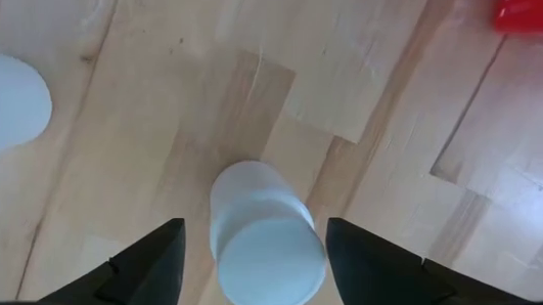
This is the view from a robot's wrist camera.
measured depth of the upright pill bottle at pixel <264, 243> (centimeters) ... 10
